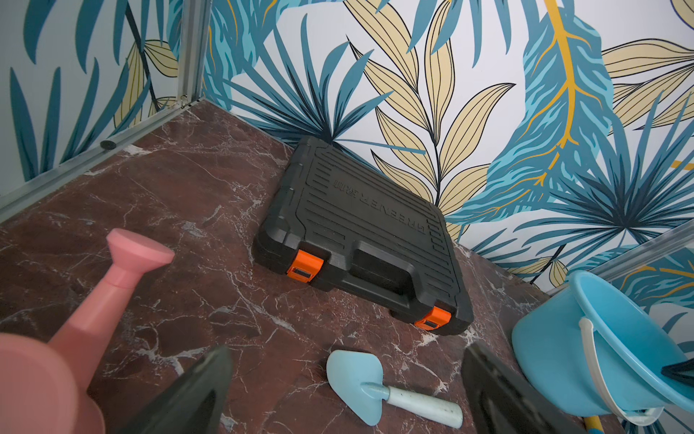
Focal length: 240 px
quick check: the pink plastic watering can left or right of the tool tip
Reply in plain English.
Answer: The pink plastic watering can is positioned to the gripper's left.
How far in the gripper's pointing direction does the black case near (x=341, y=213) lie beyond the fingertips? Measure in centimeters. Reply in plain English.
Answer: Along the gripper's pointing direction, the black case near (x=341, y=213) lies ahead of the fingertips by 28.2cm.
pointing line of jaws within 4.2cm of the black case near (x=341, y=213)
Reply YES or NO.
Answer: NO
